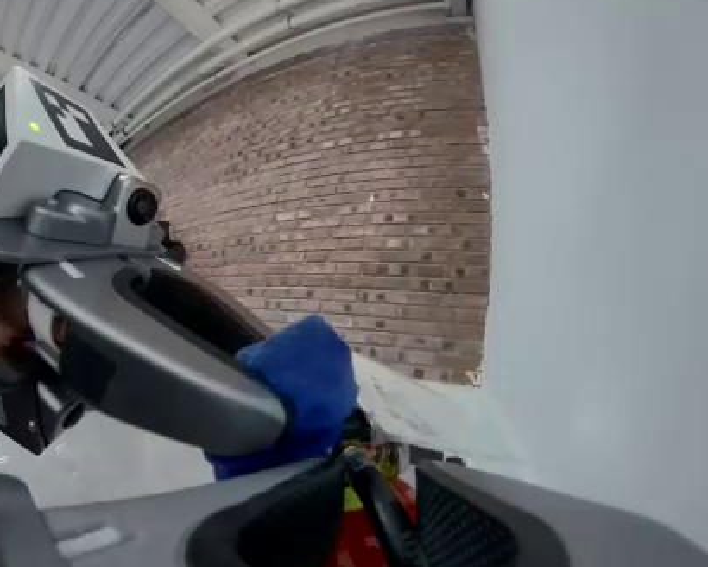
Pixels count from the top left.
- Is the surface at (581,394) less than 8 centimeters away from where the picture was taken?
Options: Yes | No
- No
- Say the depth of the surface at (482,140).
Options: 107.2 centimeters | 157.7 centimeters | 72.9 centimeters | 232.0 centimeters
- 107.2 centimeters
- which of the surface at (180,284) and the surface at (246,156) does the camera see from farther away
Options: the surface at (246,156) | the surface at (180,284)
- the surface at (246,156)
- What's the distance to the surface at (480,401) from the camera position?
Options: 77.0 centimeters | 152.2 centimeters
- 77.0 centimeters
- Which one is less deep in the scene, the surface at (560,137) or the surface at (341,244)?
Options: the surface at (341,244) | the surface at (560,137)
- the surface at (560,137)
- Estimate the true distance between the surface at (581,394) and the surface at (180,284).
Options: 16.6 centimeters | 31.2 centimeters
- 31.2 centimeters
